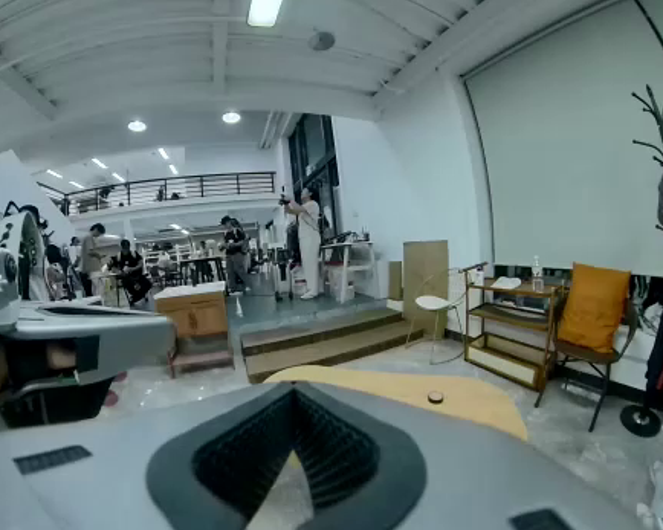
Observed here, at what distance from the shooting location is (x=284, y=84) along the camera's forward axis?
218.9 cm

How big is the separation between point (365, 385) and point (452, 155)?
2.16 metres

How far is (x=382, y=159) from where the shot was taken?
9.662ft

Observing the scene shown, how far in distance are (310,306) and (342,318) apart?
0.51m

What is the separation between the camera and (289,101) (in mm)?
2240

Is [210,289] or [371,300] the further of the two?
[371,300]

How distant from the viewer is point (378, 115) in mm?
2775

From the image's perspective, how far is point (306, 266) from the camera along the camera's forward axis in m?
3.32

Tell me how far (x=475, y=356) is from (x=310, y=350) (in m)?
1.42

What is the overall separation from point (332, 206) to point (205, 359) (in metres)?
4.07

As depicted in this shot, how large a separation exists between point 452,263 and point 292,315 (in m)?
1.78

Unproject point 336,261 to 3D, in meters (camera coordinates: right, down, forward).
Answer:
(0.083, -0.045, 3.477)

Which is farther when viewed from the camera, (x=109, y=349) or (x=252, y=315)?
(x=252, y=315)

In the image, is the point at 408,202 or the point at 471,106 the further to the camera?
the point at 408,202

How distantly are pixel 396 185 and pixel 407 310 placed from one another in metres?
1.52

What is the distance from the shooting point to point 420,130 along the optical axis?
7.553 ft

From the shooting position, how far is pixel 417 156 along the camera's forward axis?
241.3cm

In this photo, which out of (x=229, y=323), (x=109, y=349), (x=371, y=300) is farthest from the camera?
(x=371, y=300)

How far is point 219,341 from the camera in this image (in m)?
2.09

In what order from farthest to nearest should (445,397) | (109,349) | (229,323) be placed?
(229,323) → (445,397) → (109,349)

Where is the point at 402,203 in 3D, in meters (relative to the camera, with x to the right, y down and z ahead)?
(0.868, -0.734, 2.759)

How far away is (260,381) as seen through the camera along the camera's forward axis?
168.6cm

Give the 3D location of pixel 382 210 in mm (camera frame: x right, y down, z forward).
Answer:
(700, -739, 3108)
